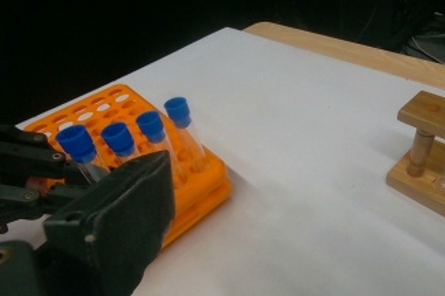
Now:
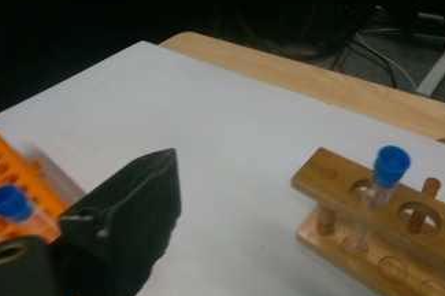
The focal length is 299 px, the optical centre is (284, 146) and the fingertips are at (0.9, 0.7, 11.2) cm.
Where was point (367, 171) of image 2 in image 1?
out of view
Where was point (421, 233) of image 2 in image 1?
out of view
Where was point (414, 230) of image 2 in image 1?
out of view
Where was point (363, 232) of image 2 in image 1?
out of view
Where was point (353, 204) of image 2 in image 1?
out of view
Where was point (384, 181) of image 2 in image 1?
out of view
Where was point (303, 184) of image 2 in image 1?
[409, 114]
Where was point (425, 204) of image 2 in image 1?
out of view
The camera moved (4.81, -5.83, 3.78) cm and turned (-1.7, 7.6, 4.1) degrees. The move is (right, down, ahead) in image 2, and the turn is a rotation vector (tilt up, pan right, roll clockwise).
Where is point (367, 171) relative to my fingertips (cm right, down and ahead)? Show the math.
Same point in image 1: out of view, so can't triangulate
Depth ≈ 18.8 cm
Right of the camera = (x - centre x) × depth / focal length = (367 - 284) × 18.8 / 299 = 5.2 cm
Down from the camera = (y - centre y) × depth / focal length = (171 - 146) × 18.8 / 299 = 1.6 cm
Offset = (right, down, depth) - fingertips = (5.2, 1.6, 18.8) - (0.9, 0.7, 11.2) = (4.3, 0.9, 7.6) cm
Between the fingers? no
